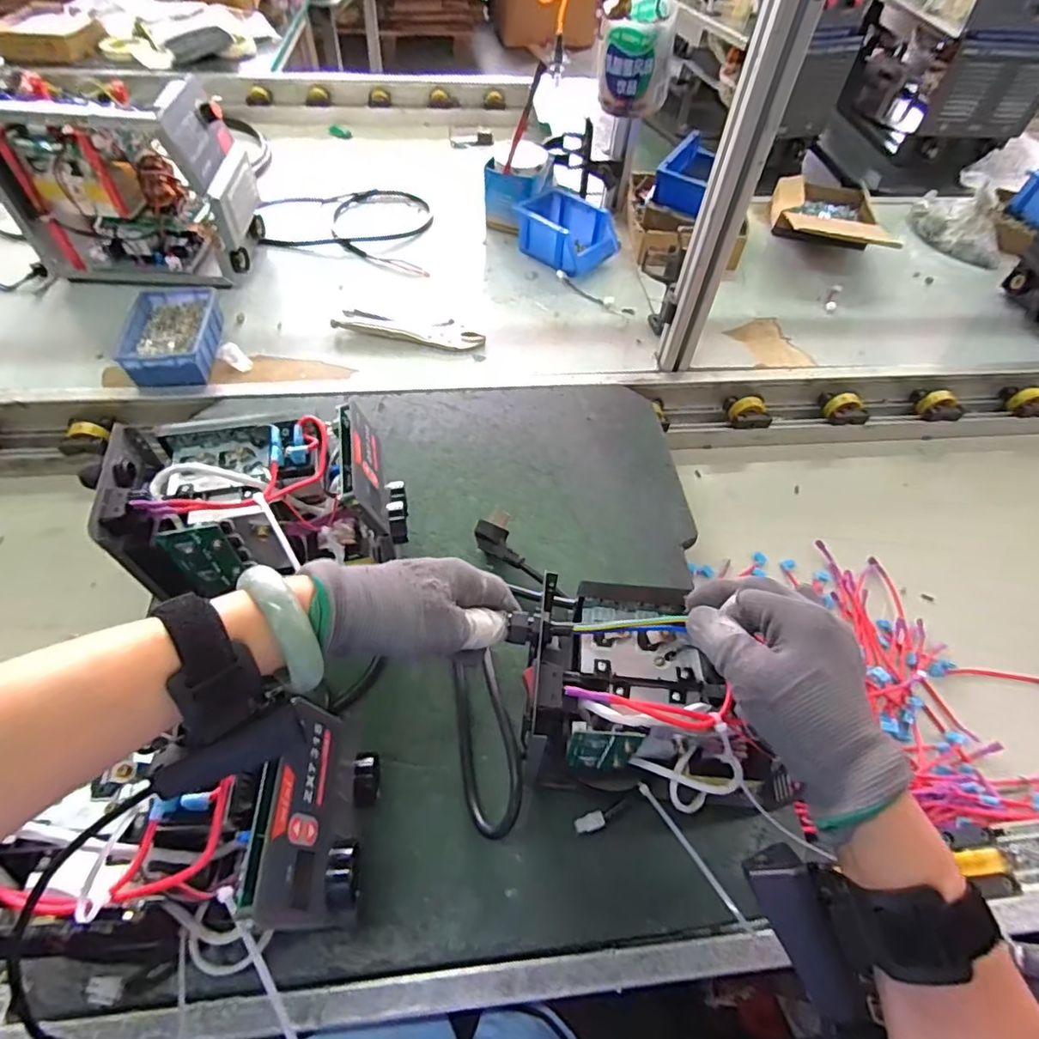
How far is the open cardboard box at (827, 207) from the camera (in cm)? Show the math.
Opposite edges: (769, 221), (900, 242)
Physical size ≈ 24.0 cm
Size in pixels = √((900 - 769)² + (242 - 221)²) = 133 px
Focal length ≈ 550 px
Distance = focal length × physical size / size in pixels = 550 × 24.0 / 133 = 99.2 cm
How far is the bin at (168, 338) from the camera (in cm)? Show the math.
Opposite edges: (120, 338), (222, 338)
Physical size ≈ 13.6 cm
Size in pixels = 222 - 120 = 102 px
Distance = focal length × physical size / size in pixels = 550 × 13.6 / 102 = 73.3 cm
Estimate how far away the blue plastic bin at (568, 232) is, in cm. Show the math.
Opposite edges: (518, 205), (614, 255)
Physical size ≈ 17.8 cm
Size in pixels = √((614 - 518)² + (255 - 205)²) = 108 px
Distance = focal length × physical size / size in pixels = 550 × 17.8 / 108 = 90.6 cm
